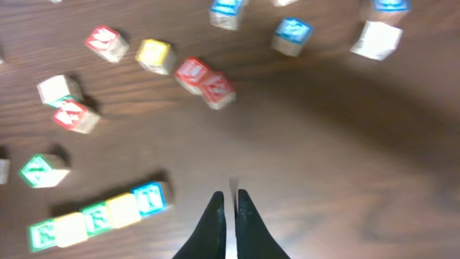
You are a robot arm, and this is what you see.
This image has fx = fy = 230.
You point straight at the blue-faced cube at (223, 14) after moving 0in to the left and 3in up.
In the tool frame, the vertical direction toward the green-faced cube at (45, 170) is down.
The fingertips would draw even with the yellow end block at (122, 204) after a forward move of 5in.
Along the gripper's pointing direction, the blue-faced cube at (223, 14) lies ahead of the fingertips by 10in.
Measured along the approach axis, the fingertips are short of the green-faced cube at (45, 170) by 6in.
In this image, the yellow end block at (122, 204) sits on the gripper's left.
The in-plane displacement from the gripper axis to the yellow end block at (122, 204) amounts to 5in to the left and 4in down.
